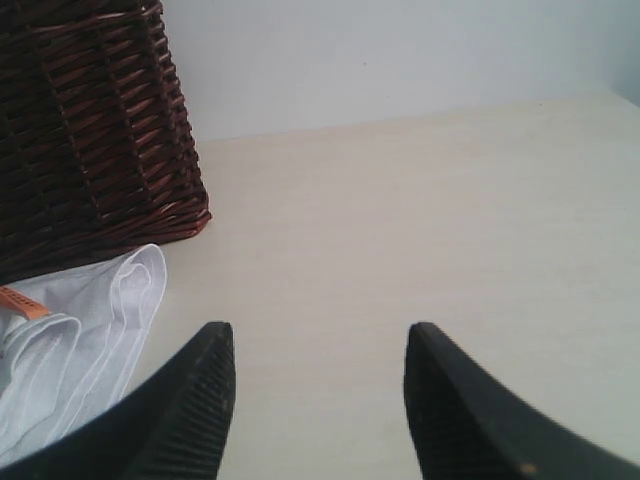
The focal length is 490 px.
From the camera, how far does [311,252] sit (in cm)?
44.5

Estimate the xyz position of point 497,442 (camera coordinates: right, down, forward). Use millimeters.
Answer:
(25, 31, 70)

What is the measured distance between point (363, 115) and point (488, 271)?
12.98 inches

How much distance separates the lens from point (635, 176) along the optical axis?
0.493m

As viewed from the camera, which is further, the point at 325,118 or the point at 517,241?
the point at 325,118

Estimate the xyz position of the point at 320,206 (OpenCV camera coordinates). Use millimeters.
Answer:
(2, -13, 509)

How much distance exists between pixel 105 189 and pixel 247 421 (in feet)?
0.795

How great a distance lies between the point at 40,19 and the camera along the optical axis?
13.87 inches

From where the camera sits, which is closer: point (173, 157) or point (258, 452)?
point (258, 452)

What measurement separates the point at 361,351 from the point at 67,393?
19.8cm

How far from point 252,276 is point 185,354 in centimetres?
33.1

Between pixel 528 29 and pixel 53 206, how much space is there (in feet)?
1.834

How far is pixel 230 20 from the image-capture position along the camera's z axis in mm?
584

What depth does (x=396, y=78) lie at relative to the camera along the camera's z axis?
0.636 m

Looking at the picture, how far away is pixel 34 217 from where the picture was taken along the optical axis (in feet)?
1.388

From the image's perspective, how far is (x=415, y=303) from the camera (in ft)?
1.242

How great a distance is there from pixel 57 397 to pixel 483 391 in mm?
323

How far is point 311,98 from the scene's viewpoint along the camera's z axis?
647mm

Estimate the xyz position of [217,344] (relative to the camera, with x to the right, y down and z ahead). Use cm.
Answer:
(-2.1, 2.6, 10.2)

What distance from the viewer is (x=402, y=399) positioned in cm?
31.1

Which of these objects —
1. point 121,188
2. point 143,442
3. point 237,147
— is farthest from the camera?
point 237,147

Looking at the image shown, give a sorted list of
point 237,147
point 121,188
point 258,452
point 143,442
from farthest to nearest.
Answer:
point 237,147 → point 121,188 → point 258,452 → point 143,442

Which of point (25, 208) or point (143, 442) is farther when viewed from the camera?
point (25, 208)
